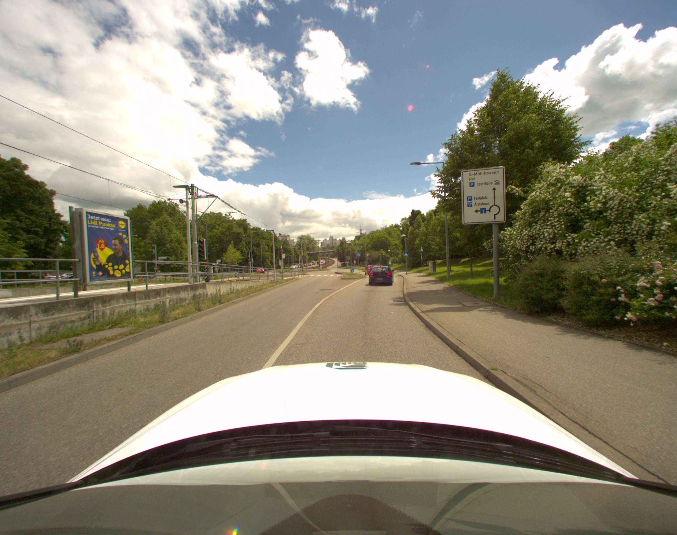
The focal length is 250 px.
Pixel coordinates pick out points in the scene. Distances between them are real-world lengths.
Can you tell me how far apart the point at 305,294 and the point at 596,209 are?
37.7 ft

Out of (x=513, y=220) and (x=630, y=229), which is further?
(x=513, y=220)

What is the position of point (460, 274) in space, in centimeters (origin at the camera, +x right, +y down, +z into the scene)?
(996, 70, 2143)

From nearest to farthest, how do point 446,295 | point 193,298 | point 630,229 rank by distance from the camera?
point 630,229, point 193,298, point 446,295

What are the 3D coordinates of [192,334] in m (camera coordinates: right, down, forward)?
(-3.54, 1.59, 5.94)

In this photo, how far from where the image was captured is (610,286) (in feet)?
15.5

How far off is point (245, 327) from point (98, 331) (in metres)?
3.26

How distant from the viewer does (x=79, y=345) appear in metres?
4.44

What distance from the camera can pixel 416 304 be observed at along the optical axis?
893 centimetres

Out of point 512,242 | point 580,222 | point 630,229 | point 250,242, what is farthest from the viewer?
point 250,242

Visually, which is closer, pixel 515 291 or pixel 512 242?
pixel 515 291

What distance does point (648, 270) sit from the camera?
4228 millimetres

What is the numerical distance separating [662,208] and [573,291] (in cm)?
270

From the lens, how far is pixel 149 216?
70452 millimetres

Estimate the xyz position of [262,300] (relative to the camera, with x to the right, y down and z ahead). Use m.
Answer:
(-3.66, 1.53, 11.49)

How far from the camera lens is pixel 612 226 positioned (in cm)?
586

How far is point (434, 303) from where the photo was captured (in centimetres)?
893

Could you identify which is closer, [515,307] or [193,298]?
[515,307]

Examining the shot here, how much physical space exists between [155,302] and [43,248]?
25.9 meters

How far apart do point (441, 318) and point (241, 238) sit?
212 ft

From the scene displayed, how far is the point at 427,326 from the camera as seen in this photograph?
6243mm

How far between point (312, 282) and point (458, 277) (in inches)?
477

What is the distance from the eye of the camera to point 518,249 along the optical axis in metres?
7.82
